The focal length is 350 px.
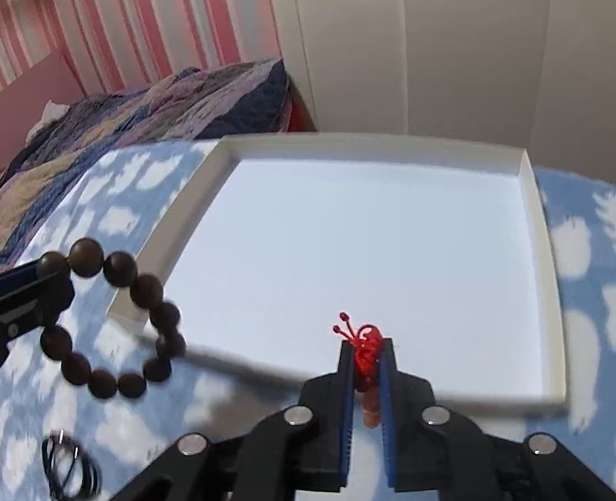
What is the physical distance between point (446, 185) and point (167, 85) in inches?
58.17

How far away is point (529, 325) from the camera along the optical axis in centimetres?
20.3

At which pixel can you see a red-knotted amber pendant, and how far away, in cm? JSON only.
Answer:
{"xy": [368, 348], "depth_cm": 10.7}

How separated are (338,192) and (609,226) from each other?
269mm

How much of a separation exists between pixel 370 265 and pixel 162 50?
7.143 ft

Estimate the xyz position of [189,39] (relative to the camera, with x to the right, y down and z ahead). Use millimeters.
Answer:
(-734, -1201, 1656)

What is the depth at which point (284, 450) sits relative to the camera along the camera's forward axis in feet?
0.207

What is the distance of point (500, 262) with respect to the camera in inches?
9.52

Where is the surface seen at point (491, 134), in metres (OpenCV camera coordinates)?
(0.562, -0.372, 0.930)

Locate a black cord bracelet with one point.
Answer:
(71, 468)

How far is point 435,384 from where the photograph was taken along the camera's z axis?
0.650ft

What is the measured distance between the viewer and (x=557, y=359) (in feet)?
0.518

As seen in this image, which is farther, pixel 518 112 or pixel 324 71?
pixel 324 71

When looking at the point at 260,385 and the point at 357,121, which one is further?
the point at 357,121

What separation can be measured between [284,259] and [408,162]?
15.9 centimetres

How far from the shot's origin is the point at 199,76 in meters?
1.319

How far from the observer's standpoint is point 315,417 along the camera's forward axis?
0.075 m

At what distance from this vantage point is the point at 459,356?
0.672 feet

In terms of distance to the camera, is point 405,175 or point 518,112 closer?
point 405,175
